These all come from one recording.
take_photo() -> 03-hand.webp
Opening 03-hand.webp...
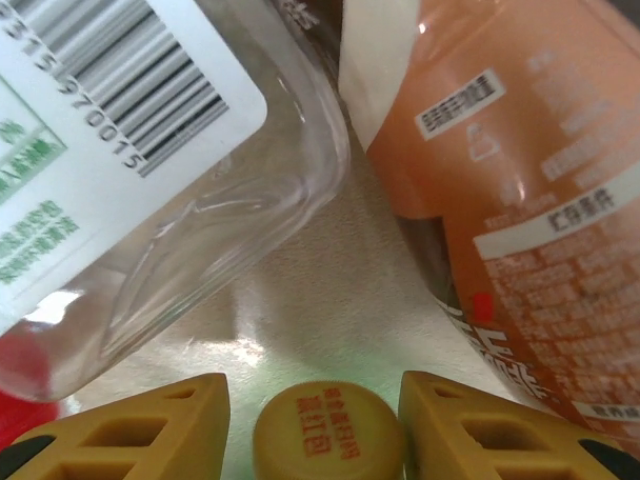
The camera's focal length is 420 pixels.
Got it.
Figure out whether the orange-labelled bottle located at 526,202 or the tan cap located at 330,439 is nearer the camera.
It's the orange-labelled bottle.

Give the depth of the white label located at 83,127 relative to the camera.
2 inches, roughly.

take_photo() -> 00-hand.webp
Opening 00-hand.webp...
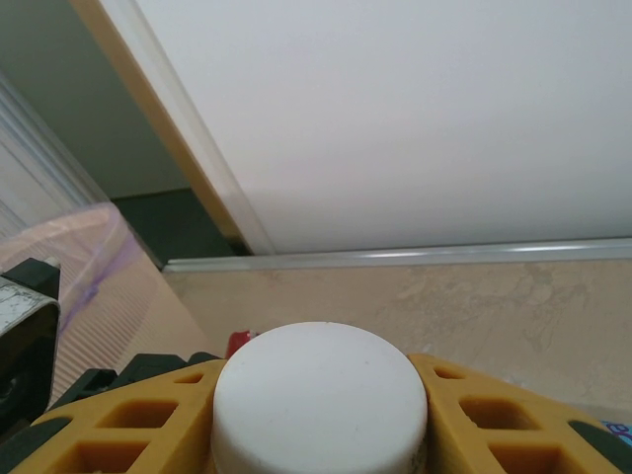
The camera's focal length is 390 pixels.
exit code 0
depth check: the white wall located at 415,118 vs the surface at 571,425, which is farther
That's the white wall located at 415,118.

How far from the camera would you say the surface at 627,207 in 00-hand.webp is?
The camera is 23 inches from the surface at 627,207 in 00-hand.webp.

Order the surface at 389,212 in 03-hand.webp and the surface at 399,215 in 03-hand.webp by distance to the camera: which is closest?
The surface at 399,215 in 03-hand.webp is the nearer one.

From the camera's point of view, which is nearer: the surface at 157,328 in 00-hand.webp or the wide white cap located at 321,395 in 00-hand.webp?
The wide white cap located at 321,395 in 00-hand.webp, it seems.

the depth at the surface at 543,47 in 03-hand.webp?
Somewhere near 2 inches.

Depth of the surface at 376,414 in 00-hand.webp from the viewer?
Roughly 3 inches.

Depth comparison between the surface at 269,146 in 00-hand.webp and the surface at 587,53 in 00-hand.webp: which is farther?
Looks like the surface at 269,146 in 00-hand.webp.

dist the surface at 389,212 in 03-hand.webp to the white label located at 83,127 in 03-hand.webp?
They're about 3 inches apart.

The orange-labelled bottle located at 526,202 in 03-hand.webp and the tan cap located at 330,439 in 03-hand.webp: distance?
About 2 inches, straight-line.

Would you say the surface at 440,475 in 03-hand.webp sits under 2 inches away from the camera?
No

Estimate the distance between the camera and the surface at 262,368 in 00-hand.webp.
3 inches or so.

